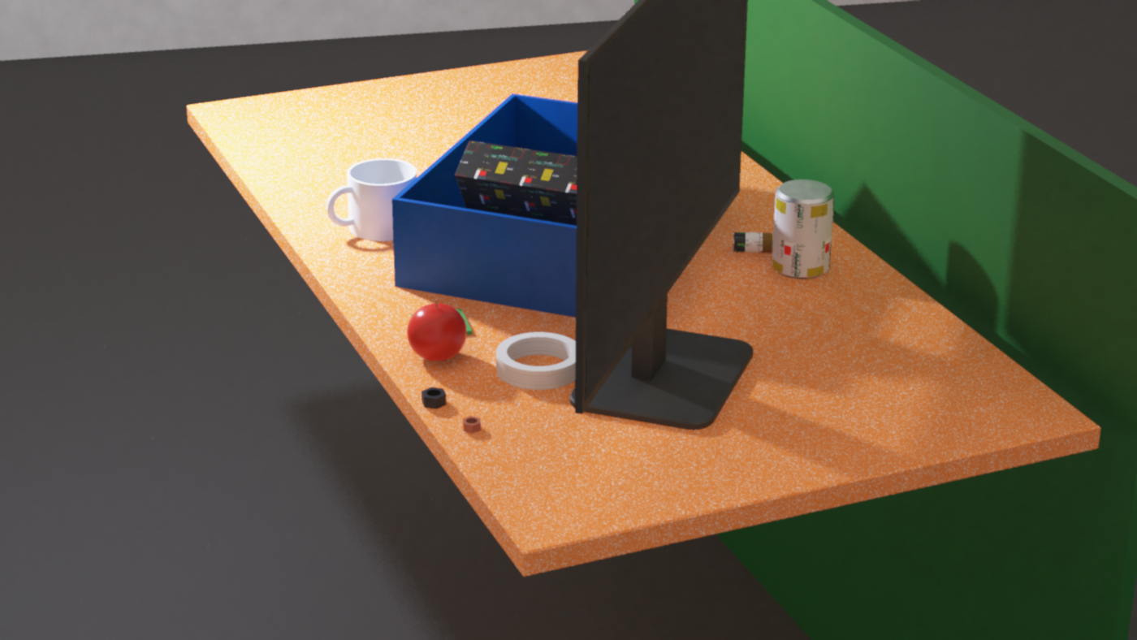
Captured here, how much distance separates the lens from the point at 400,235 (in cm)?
280.3

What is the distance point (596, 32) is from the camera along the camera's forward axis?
596.7cm

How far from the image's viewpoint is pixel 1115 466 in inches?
102.31

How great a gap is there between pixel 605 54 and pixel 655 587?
153.5cm

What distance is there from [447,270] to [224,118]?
711 millimetres

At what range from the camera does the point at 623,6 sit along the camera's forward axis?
6049mm

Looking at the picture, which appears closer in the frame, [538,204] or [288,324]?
[538,204]

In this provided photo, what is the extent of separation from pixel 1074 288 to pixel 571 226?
0.598 meters

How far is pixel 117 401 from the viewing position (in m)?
4.108

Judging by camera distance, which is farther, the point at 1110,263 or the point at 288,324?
the point at 288,324

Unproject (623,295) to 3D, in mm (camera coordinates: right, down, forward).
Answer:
(58, -26, 2385)

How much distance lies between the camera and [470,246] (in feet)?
9.100

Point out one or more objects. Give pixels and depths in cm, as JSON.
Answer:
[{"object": "monitor", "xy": [655, 206], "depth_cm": 245.6}, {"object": "nut", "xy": [434, 398], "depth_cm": 254.4}]

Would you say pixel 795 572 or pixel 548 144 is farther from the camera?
pixel 795 572

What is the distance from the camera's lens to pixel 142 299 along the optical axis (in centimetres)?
449.4

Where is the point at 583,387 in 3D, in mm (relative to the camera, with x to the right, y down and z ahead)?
(15, 69, 2296)

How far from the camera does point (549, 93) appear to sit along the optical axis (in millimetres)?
3462

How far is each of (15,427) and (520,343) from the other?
165.7cm
